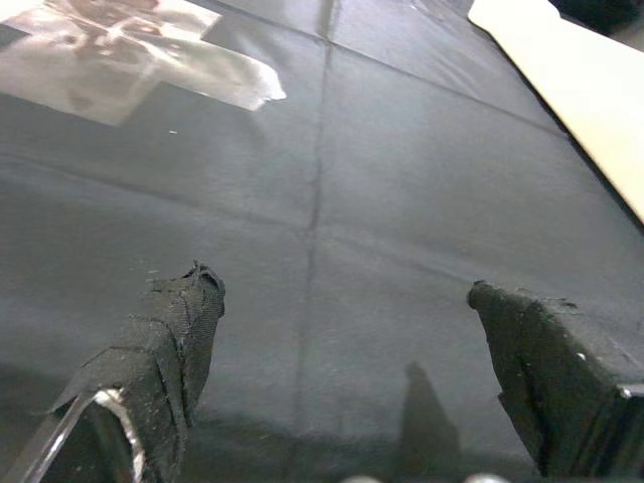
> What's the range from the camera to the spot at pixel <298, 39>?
30.2cm.
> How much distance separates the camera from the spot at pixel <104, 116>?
18.5cm.
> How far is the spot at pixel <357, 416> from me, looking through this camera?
13.7cm.
